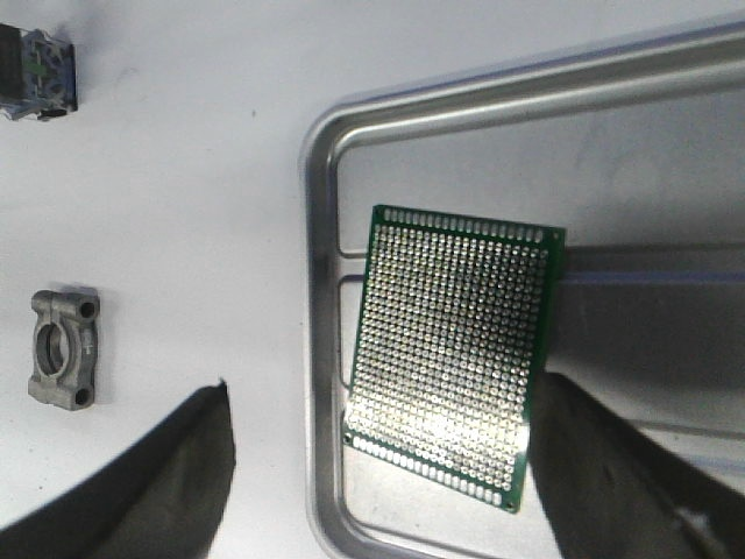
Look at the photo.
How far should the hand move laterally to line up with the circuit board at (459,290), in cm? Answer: About 2.3 centimetres right, I think.
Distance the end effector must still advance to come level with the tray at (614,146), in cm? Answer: Approx. 5.1 centimetres.
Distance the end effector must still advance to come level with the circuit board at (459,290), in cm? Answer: I'd say 5.8 centimetres.
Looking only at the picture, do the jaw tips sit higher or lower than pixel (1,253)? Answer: In the picture, the jaw tips appear lower than pixel (1,253).
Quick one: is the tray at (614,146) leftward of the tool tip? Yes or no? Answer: no
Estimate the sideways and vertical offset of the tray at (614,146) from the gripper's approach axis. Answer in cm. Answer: Move the gripper 5.9 centimetres right and 4.8 centimetres up.
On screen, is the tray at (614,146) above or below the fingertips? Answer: In the photo, the tray at (614,146) is above the fingertips.
